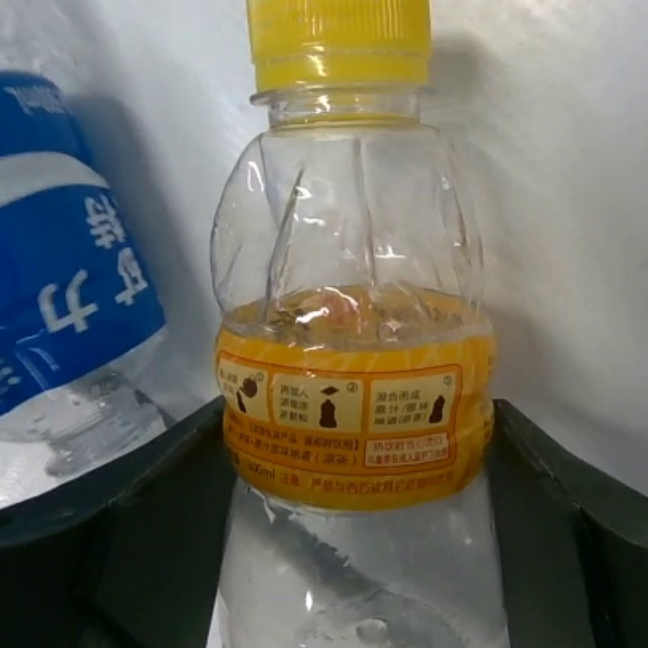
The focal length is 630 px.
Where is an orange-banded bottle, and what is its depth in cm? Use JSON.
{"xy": [364, 612], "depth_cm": 11.6}
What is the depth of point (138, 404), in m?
0.179
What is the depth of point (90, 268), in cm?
14.7
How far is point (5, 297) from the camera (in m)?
0.135
